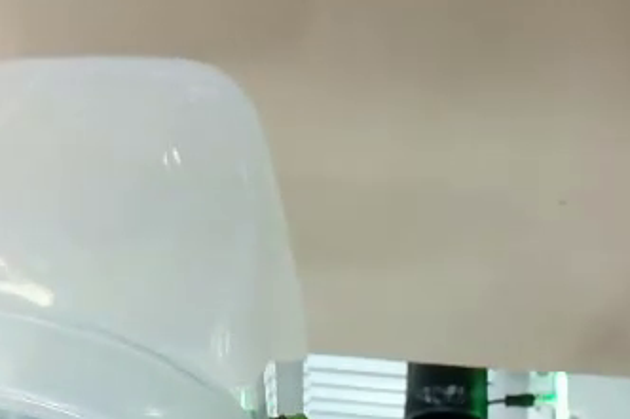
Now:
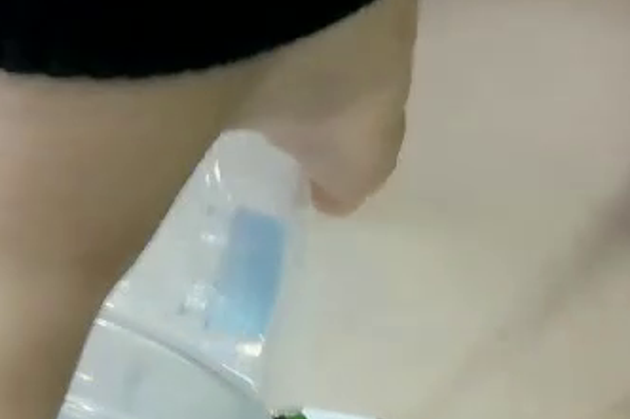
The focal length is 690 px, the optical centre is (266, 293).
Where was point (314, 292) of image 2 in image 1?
[289, 138]
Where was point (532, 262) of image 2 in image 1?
[548, 34]
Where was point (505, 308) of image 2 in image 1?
[529, 123]
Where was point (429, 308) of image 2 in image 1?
[435, 137]
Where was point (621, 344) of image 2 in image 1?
out of view
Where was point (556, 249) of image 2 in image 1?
[574, 6]
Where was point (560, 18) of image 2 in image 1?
out of view
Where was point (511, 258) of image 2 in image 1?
[521, 32]
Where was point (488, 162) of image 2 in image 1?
out of view
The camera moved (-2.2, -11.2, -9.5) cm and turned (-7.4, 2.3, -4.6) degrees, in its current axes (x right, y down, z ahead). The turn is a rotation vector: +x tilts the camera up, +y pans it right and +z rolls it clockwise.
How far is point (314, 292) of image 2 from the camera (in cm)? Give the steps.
Same point in image 1: (289, 138)
Lens distortion: small
Without the rotation = (289, 138) rotated by (7.4, -2.3, 4.6) degrees = (278, 43)
Parallax in y = 43 - 292 = -249 px
Pixels from centre = 43 - 293 = -250 px
Depth = (focal length * move down - pixels from centre * move ahead) / parallax = (690 * (-11.2) - (-250) * (-9.5)) / (-249) = (-7728 - 2375) / (-249) = -10103 / (-249) = 40.6 cm
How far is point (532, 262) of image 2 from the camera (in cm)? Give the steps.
Same point in image 1: (548, 34)
Lens distortion: too large to triangulate
Depth by eye ~ 33.6 cm
